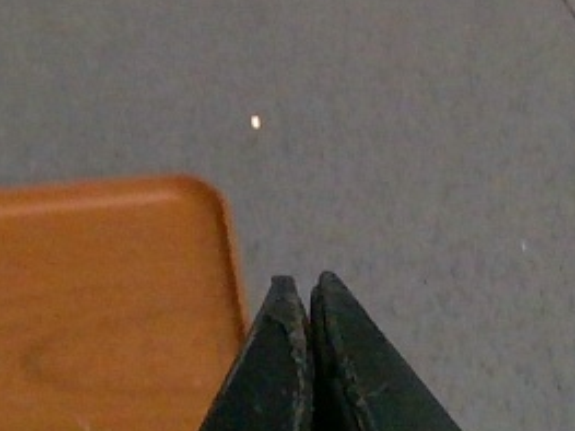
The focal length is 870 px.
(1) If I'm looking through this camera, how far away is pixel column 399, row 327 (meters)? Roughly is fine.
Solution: approximately 0.41 m
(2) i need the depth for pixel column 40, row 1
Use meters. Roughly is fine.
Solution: approximately 0.64 m
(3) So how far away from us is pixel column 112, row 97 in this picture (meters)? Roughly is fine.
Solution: approximately 0.55 m
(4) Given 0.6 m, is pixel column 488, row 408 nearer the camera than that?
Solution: yes
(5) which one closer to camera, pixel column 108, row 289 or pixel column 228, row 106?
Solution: pixel column 108, row 289
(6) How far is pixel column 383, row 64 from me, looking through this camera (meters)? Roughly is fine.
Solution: approximately 0.58 m
